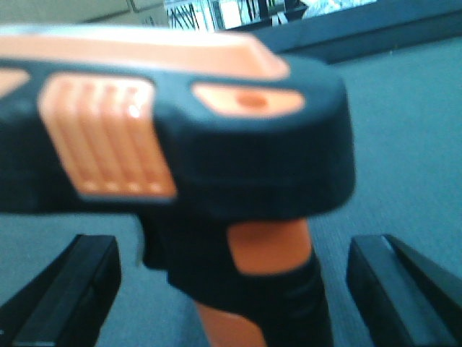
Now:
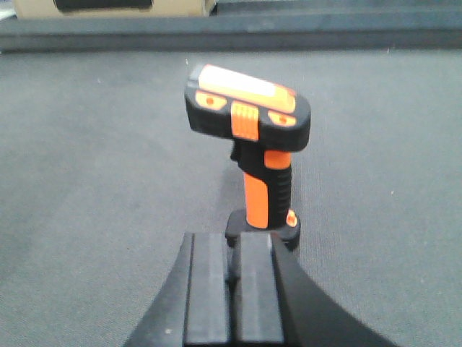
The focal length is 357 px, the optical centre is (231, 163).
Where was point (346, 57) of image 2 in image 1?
[340, 70]
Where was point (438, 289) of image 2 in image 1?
out of view
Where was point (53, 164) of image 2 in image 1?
out of view
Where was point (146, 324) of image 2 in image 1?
on the gripper
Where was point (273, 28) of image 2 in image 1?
hidden
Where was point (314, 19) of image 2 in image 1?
[288, 32]
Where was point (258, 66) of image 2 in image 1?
hidden
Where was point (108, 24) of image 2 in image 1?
hidden
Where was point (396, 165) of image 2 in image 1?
out of view
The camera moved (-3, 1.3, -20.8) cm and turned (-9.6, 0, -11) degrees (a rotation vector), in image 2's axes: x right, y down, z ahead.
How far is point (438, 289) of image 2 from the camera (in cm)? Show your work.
In image 1: out of view, so can't triangulate
Depth ≈ 32.6 cm
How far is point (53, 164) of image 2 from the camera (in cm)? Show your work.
In image 1: out of view, so can't triangulate
Depth ≈ 51.8 cm
